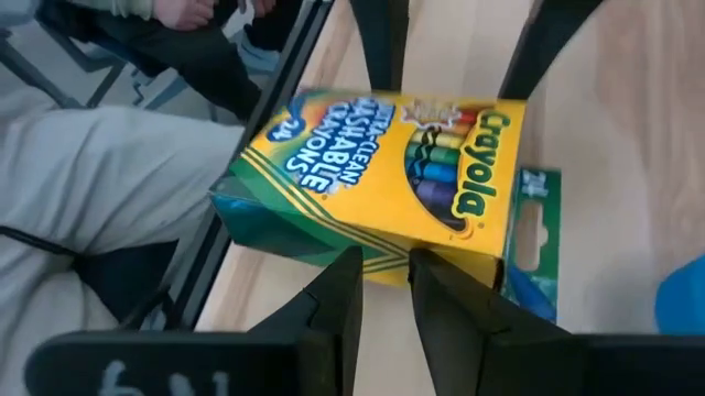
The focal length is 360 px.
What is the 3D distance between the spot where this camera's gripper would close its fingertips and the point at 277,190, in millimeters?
40

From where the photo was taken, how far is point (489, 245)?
8.9 centimetres

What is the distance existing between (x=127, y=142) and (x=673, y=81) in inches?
22.41

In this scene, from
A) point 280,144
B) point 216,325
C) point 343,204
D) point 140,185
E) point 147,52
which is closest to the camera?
point 343,204

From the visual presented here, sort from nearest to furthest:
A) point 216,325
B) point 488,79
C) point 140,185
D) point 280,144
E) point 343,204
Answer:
point 343,204
point 280,144
point 216,325
point 488,79
point 140,185

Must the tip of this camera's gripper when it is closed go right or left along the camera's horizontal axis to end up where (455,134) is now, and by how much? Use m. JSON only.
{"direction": "right", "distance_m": 0.022}

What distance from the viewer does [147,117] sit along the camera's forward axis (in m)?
0.527

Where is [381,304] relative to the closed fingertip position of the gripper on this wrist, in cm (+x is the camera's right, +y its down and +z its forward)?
(0.1, 2.7, 4.8)

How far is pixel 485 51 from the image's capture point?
0.695ft

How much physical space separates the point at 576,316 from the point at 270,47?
121.8cm

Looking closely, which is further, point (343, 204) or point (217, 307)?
point (217, 307)

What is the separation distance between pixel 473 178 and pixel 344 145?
4.2 cm

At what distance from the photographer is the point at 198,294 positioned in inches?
6.85

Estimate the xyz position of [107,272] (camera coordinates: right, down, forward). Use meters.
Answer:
(-0.375, 0.109, 0.537)

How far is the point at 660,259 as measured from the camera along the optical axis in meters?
0.145

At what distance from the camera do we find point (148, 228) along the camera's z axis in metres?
0.531

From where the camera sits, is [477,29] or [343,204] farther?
[477,29]

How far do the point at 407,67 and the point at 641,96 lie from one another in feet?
0.404

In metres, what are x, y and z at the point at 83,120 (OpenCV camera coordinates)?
(-0.382, -0.112, 0.498)

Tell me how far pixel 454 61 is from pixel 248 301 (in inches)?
6.92

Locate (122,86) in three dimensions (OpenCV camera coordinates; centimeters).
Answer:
(-73.4, -36.0, 112.1)

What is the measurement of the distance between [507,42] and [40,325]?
57.2cm

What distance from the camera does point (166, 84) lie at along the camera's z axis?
1.056 meters

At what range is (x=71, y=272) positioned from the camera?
1.712ft

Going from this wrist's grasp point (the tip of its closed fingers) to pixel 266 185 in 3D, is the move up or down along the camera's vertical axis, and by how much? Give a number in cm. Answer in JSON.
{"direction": "up", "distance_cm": 2.3}

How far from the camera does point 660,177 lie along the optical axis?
16.0 centimetres

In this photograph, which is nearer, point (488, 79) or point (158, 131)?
point (488, 79)
